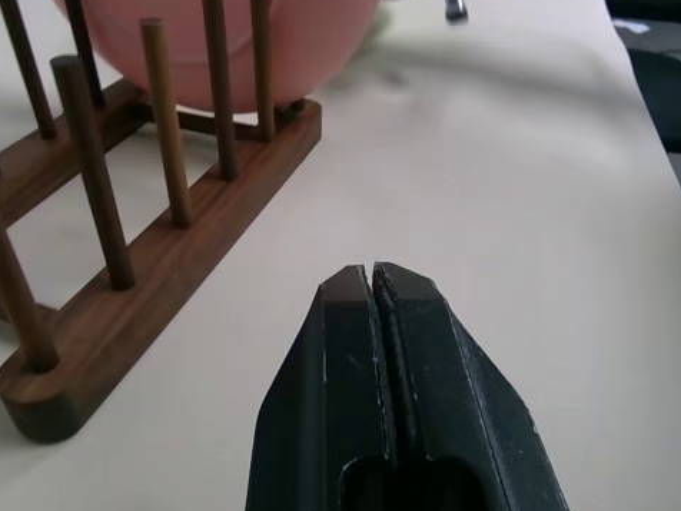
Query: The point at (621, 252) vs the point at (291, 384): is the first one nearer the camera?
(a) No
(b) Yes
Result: a
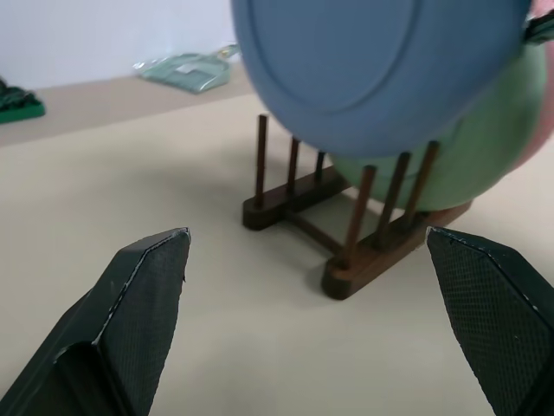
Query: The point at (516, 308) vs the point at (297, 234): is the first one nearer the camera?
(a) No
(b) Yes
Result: b
